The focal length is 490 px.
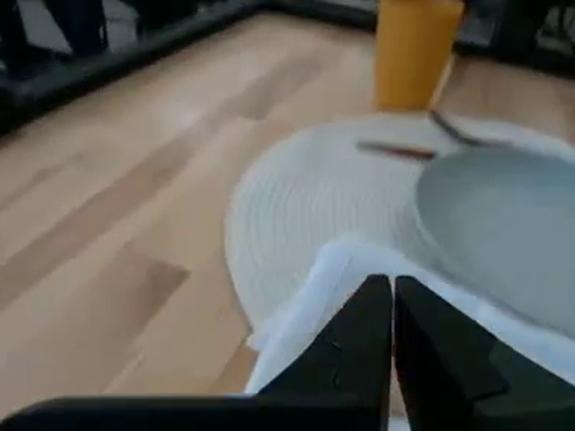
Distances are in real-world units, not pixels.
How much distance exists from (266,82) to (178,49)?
12.5 centimetres

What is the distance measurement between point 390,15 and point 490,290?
11.25 inches

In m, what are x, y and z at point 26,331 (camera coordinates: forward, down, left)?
(0.233, 0.051, 0.115)

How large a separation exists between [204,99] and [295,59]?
0.130 m

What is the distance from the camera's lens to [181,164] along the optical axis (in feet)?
1.124

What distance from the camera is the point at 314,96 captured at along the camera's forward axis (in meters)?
0.442

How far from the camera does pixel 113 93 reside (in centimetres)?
42.1

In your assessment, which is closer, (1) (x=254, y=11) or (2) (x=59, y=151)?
(2) (x=59, y=151)

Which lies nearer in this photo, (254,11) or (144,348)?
(144,348)

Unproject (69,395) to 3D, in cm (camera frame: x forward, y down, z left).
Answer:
(20.8, 7.2, 8.6)

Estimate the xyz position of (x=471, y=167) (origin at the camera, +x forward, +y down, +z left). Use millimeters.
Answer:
(345, -35, -134)

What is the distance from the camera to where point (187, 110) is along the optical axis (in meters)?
0.405

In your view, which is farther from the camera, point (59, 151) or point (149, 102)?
point (149, 102)

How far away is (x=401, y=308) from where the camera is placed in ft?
0.285

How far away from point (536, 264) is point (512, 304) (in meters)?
0.050

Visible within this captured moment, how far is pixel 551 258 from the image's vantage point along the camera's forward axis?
0.907 ft

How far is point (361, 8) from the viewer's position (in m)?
0.650

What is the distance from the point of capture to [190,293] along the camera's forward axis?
0.829 feet

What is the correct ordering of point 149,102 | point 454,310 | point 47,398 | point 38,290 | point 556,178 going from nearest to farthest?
point 454,310, point 47,398, point 38,290, point 556,178, point 149,102

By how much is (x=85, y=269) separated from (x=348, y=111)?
0.824ft

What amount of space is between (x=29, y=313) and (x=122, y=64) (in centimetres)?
28.6

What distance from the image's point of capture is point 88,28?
54.78 inches

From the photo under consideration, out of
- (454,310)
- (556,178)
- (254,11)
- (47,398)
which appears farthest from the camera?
(254,11)
